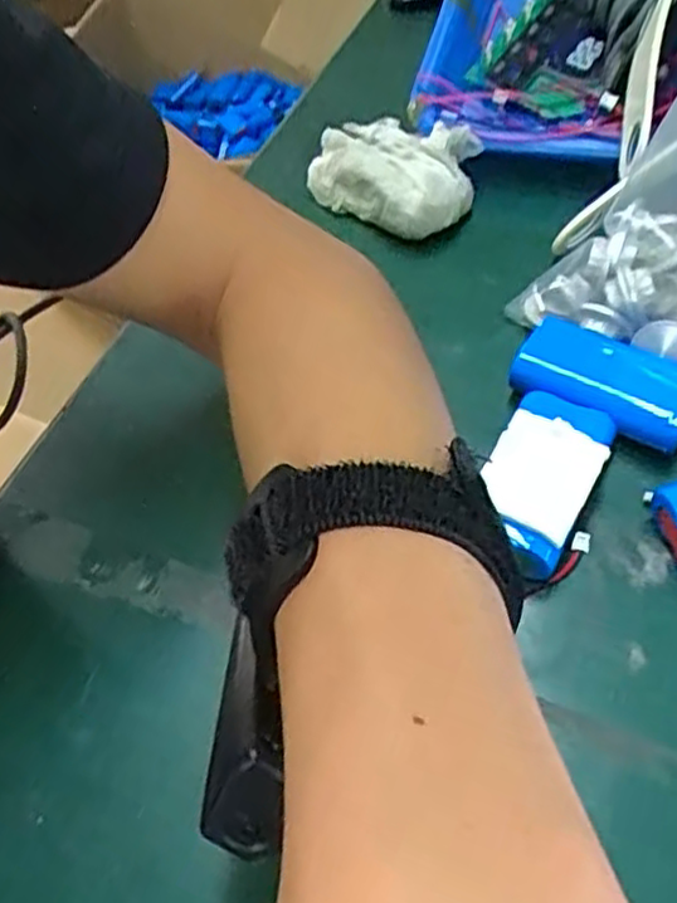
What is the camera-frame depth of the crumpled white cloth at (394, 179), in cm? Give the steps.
Edges: (306, 180), (471, 180)
Actual span across the view ~ 8.0 cm
Span in pixels = 471 - 306 = 165 px
Focal length ~ 840 px
Depth = focal length * actual span / span in pixels = 840 * 8.0 / 165 = 40.7 cm
